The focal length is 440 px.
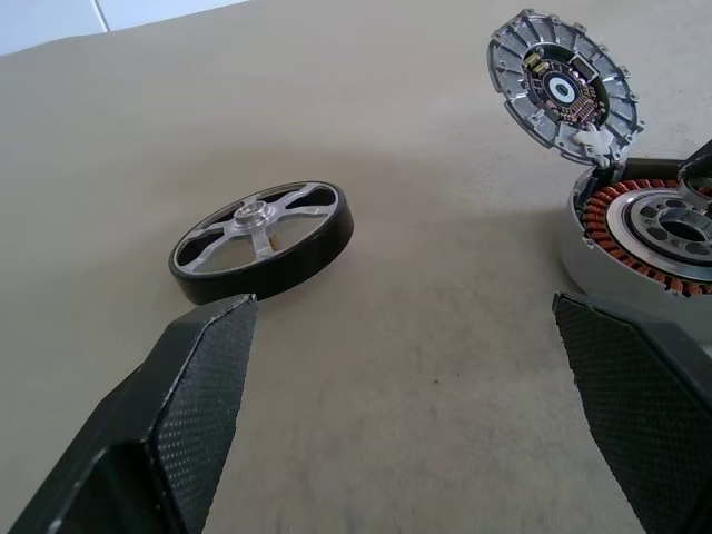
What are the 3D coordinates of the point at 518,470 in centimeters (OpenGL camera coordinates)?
(5.1, -6.4, -13.6)

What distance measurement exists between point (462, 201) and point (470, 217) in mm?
13

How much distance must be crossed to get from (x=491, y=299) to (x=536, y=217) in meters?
0.065

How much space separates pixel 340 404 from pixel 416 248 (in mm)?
88

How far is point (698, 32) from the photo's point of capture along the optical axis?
1.252 feet

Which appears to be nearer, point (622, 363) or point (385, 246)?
point (622, 363)

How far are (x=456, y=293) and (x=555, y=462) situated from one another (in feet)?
0.252

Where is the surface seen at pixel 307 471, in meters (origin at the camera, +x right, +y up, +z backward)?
(-0.016, -0.066, -0.142)

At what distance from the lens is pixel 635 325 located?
2.92 inches

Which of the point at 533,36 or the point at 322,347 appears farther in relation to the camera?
the point at 533,36

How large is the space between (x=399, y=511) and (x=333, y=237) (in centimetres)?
10.3

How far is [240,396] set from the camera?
9.3 centimetres

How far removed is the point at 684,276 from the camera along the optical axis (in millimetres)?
165

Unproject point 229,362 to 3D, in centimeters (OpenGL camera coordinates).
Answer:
(-2.5, -1.9, -8.7)

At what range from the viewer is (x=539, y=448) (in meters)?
0.140

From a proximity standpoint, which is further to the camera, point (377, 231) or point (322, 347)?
point (377, 231)

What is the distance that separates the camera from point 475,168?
0.258 m

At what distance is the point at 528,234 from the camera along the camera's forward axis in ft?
0.709

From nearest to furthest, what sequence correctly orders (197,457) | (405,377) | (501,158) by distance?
(197,457)
(405,377)
(501,158)

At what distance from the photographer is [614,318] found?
79mm

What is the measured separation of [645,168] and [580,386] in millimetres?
167

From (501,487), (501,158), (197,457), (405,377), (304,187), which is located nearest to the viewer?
(197,457)

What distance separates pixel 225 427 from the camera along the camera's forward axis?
0.082 m
